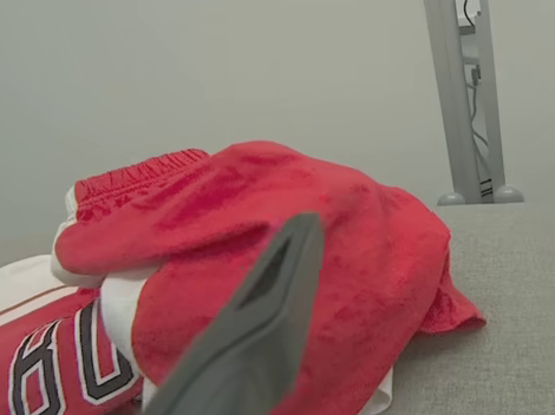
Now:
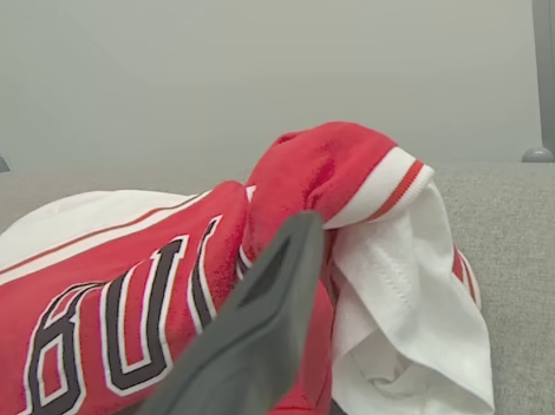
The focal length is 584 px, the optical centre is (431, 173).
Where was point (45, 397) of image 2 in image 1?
[29, 414]
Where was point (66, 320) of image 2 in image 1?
[44, 348]
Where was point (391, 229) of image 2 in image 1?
hidden
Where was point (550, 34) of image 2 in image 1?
[453, 89]
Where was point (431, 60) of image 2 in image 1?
[349, 117]
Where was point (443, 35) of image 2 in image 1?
[358, 94]
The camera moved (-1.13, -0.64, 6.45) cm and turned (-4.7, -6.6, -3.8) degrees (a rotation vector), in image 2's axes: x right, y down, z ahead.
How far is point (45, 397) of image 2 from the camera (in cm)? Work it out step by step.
Same point in image 1: (29, 414)
Lens distortion: too large to triangulate
Estimated depth ≈ 20.2 cm
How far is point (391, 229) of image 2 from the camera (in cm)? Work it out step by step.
Same point in image 1: hidden, so can't triangulate
Estimated depth ≈ 19.2 cm
